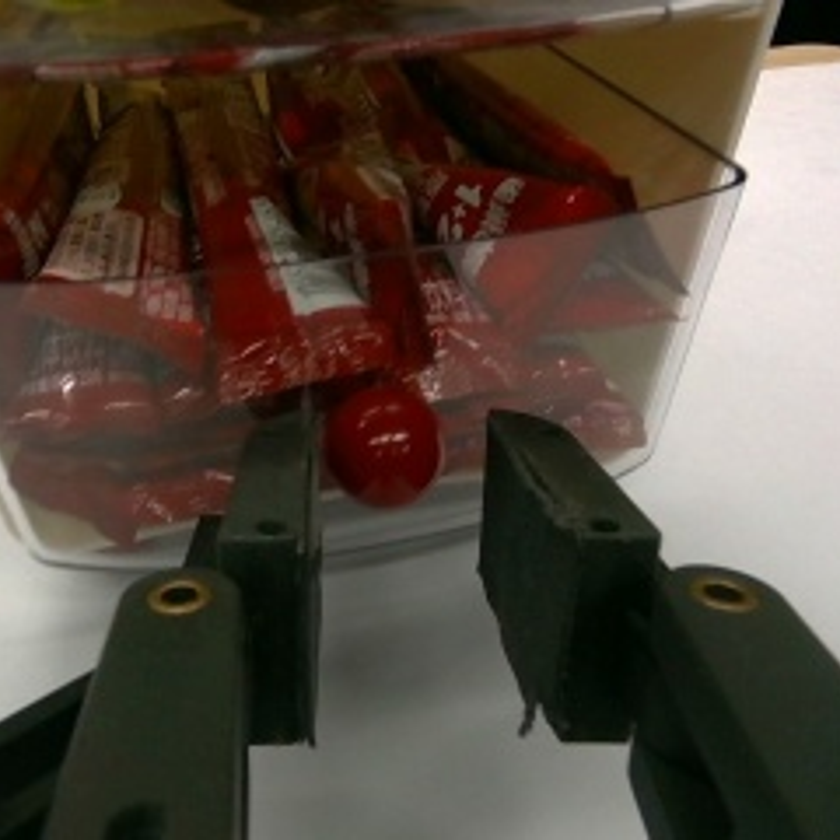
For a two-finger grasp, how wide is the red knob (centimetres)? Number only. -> 1.5
